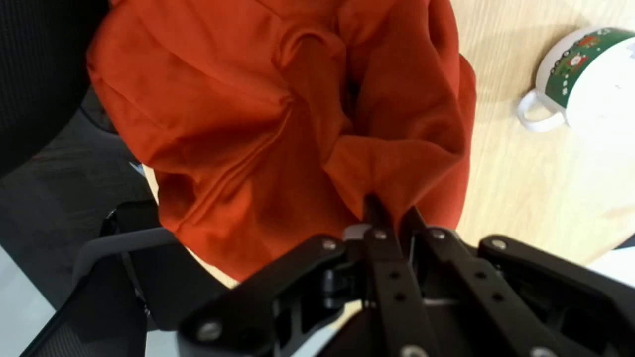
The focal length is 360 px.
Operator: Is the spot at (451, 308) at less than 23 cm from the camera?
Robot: yes
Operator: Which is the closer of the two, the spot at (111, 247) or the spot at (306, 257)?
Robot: the spot at (306, 257)
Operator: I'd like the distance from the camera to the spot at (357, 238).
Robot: approximately 13.6 cm
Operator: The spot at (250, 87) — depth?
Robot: approximately 26.5 cm
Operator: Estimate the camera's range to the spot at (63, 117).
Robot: approximately 44.7 cm
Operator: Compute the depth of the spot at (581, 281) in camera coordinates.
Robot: approximately 10.1 cm
